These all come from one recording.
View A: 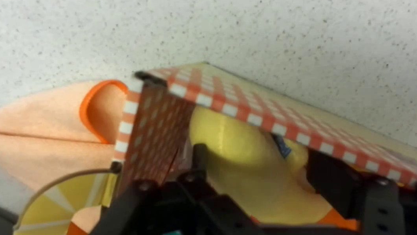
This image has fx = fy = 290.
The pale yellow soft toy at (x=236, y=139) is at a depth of 15.9 centimetres.
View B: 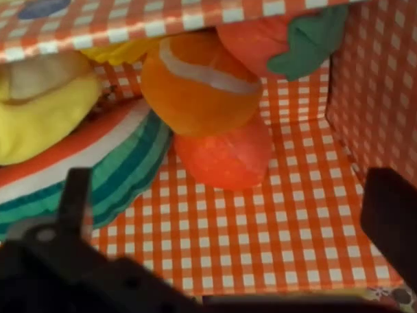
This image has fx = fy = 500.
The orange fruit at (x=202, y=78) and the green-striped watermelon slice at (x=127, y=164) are 6.1 centimetres apart.
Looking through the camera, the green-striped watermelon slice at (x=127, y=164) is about 25.1 centimetres away.
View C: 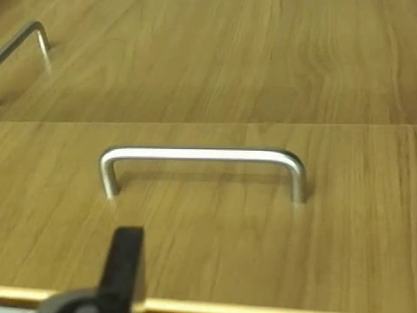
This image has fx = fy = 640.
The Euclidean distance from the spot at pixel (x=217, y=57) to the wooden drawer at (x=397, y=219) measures 25.9 centimetres.
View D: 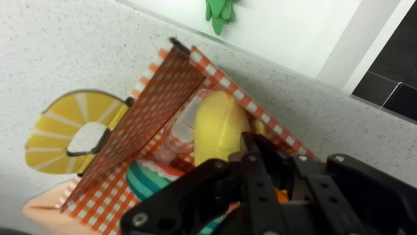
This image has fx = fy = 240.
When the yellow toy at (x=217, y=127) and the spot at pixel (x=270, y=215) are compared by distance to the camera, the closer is the spot at pixel (x=270, y=215).
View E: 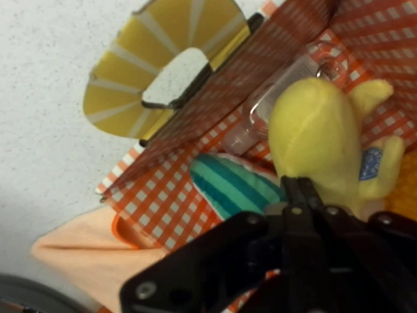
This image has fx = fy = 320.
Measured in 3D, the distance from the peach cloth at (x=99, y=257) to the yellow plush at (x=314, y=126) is 27.9 centimetres.
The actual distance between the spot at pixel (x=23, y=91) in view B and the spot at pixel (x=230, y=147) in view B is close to 10.0 centimetres.
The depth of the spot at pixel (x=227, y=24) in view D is 35.7 centimetres.
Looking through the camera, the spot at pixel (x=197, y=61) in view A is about 20.5 centimetres away.
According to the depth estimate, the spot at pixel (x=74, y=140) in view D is 29.2 centimetres from the camera.
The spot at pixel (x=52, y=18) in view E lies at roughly 25.2 centimetres from the camera.
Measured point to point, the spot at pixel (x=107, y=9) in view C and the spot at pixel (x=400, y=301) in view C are 45.2 centimetres apart.
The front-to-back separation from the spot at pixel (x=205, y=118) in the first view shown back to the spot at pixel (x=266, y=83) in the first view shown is 4.6 centimetres.
